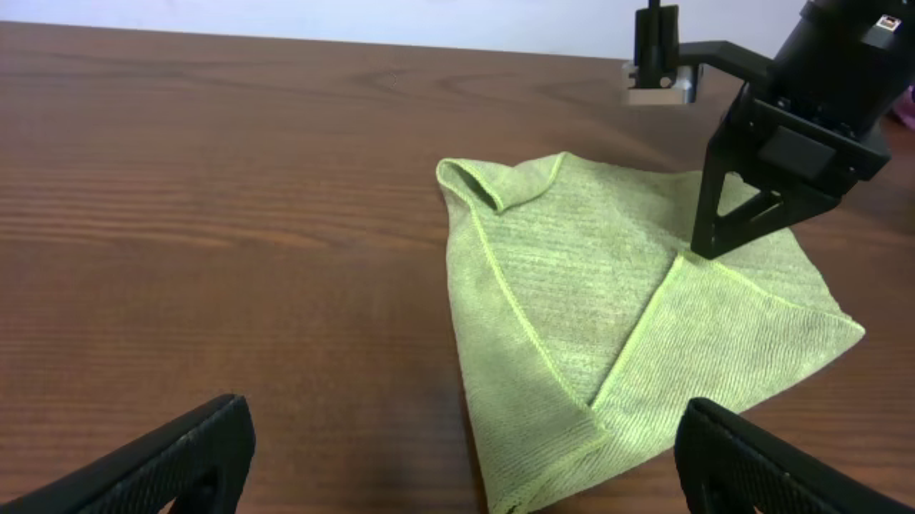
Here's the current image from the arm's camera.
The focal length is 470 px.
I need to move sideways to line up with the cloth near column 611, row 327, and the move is 0.094 m right.
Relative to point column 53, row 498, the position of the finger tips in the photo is higher.
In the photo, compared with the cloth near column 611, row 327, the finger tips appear lower.
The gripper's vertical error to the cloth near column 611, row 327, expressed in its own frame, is 0.094 m down.
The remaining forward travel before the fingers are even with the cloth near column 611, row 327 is 0.169 m.
